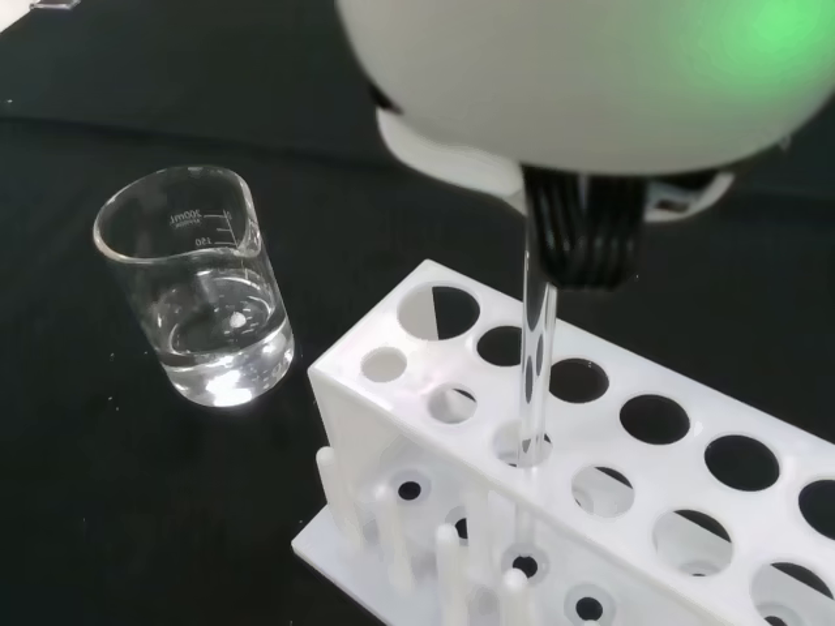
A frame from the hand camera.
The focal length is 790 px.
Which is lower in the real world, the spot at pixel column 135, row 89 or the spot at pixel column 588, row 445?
the spot at pixel column 135, row 89

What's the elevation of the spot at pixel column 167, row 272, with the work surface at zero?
9.0cm

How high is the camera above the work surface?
30.3cm

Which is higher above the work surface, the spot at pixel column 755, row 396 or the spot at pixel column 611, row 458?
the spot at pixel column 611, row 458

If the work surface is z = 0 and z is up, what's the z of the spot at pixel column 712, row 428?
9.1cm

